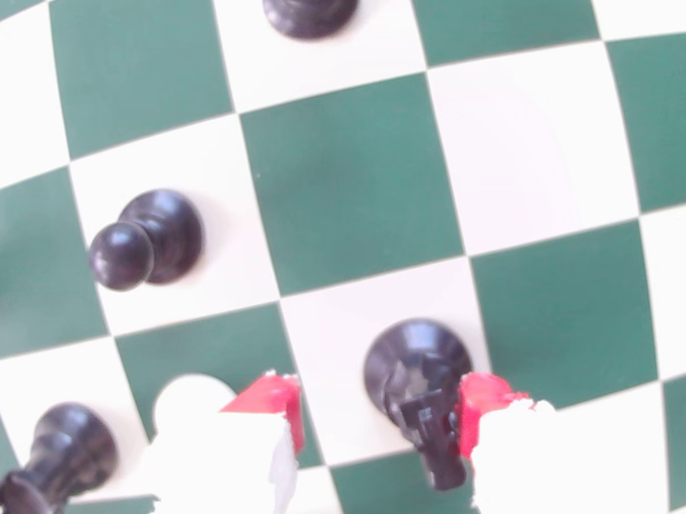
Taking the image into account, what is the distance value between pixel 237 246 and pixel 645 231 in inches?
3.30

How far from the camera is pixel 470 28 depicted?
12.9 centimetres

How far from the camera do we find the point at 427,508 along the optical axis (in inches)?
5.67

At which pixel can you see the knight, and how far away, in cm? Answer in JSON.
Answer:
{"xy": [418, 382], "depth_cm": 12.3}

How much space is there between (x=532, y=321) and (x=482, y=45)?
5.7 centimetres

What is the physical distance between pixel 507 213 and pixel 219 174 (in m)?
0.057

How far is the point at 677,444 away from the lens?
14.2cm

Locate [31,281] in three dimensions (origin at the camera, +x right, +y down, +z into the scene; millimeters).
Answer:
(-69, 5, 138)

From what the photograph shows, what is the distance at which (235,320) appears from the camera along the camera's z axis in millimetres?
138

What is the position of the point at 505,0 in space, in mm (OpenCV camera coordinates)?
(32, -52, 128)

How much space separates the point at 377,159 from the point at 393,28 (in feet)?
0.086

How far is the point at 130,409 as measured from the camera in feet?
0.465

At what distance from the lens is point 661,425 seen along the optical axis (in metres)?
0.141

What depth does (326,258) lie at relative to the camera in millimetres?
136

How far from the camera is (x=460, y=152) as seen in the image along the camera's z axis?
0.133 m
